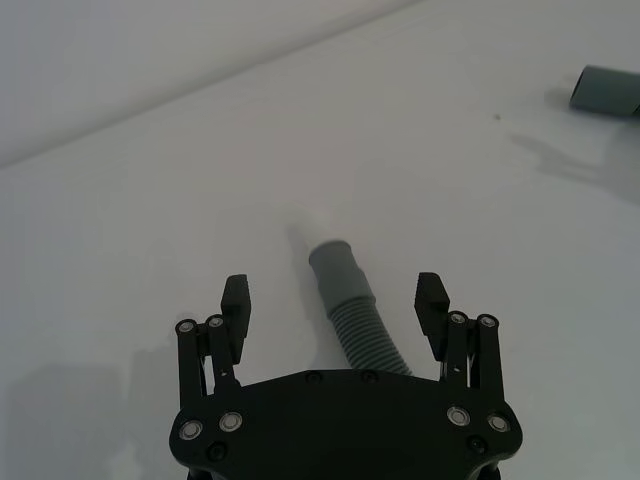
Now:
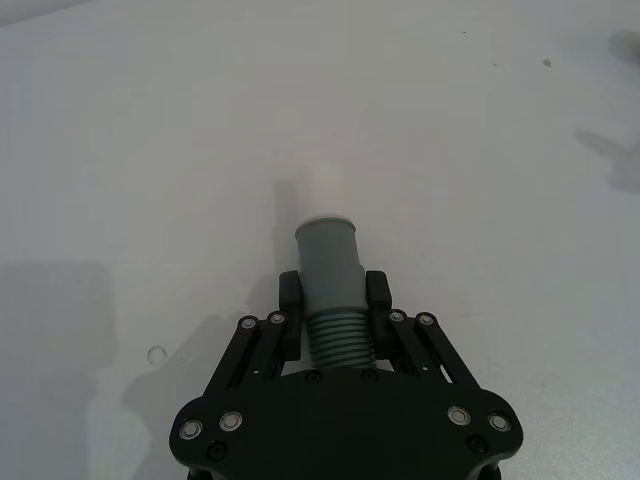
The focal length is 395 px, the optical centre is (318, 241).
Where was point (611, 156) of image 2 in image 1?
[545, 187]
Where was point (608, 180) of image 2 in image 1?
[544, 204]
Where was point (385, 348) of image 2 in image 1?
moved
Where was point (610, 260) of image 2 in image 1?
[549, 263]
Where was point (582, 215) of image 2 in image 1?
[525, 232]
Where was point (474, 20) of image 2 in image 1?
[432, 98]
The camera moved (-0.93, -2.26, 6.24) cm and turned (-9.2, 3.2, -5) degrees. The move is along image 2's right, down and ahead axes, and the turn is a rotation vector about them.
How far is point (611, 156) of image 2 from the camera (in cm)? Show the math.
In image 1: (545, 187)
Lens distortion: small
With the camera's turn undone = (545, 187) rotated by (9.2, -3.2, 5) degrees = (530, 143)
Parallax in x = 530 - 611 = -81 px
Pixels from centre = 530 - 318 = 212 px
Depth = (focal length * move right - pixels from centre * move ahead) / parallax = (395 * (-0.93) - 212 * 6.24) / (-81) = (-367.35 - 1322.88) / (-81) = -1690.23 / (-81) = 20.9 cm
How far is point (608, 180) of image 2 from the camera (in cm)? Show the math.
In image 1: (544, 204)
Lens distortion: small
With the camera's turn undone = (544, 204) rotated by (9.2, -3.2, 5) degrees = (526, 160)
Parallax in x = 526 - 608 = -82 px
Pixels from centre = 526 - 318 = 208 px
Depth = (focal length * move right - pixels from centre * move ahead) / parallax = (395 * (-0.93) - 208 * 6.24) / (-82) = (-367.35 - 1297.92) / (-82) = -1665.27 / (-82) = 20.3 cm
